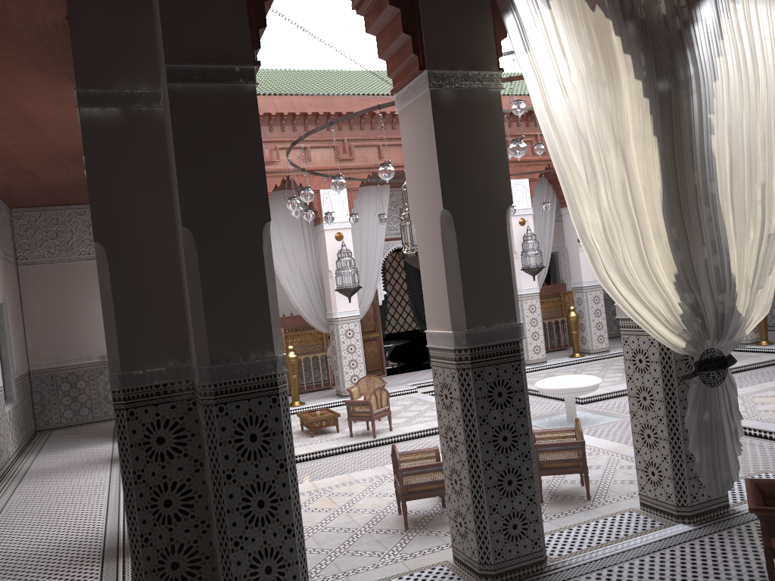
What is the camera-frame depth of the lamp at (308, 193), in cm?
449.4
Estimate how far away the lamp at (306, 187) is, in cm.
358.4
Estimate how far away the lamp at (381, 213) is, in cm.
527.9
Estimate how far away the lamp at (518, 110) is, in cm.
293.0
